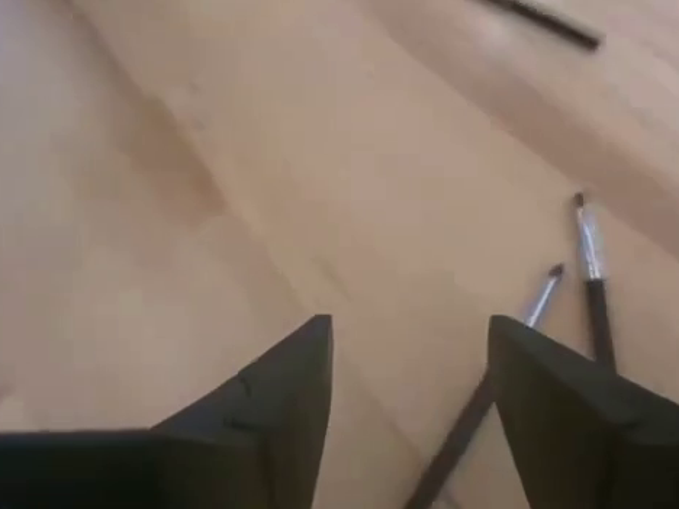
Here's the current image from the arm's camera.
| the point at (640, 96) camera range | 20 cm |
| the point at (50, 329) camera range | 17 cm |
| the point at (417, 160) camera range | 19 cm |
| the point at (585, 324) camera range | 16 cm |
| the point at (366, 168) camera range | 19 cm |
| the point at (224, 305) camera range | 17 cm |
